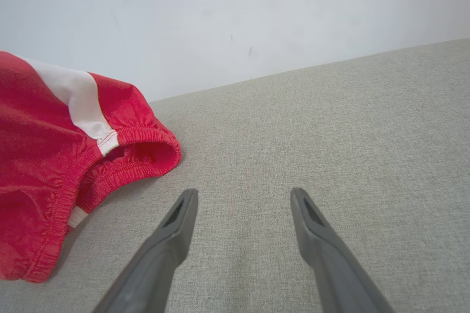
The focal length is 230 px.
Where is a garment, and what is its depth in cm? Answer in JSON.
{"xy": [58, 134], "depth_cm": 19.0}
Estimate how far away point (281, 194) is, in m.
0.189
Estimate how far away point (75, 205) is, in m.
0.214
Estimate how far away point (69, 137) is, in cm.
19.5
